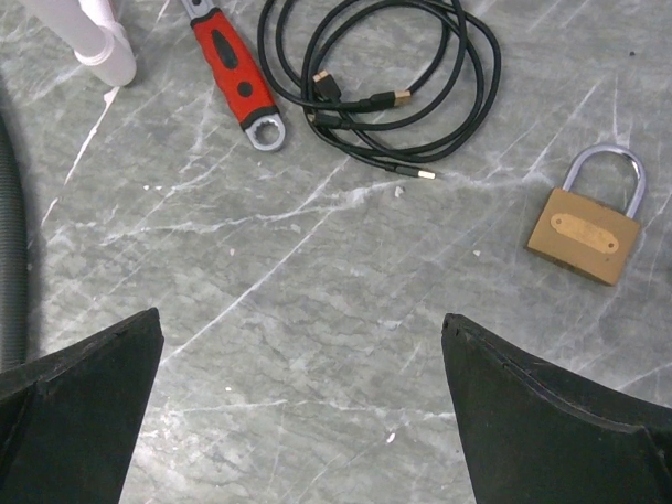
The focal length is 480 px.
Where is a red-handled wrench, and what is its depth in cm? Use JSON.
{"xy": [235, 71], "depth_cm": 39.0}
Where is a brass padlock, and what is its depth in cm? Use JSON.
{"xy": [583, 237], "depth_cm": 34.4}
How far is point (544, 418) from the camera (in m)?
0.08
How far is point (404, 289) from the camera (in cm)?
36.9
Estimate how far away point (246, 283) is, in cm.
38.2
